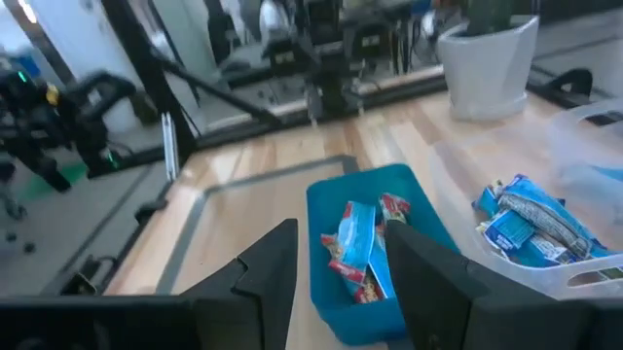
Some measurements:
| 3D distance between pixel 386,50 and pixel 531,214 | 349 millimetres |
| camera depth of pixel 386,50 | 526 millimetres |
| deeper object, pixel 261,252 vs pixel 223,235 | Pixel 223,235 |
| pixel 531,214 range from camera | 295 millimetres |
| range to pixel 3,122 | 579 millimetres |
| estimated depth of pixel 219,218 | 508 millimetres |
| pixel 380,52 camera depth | 524 millimetres |
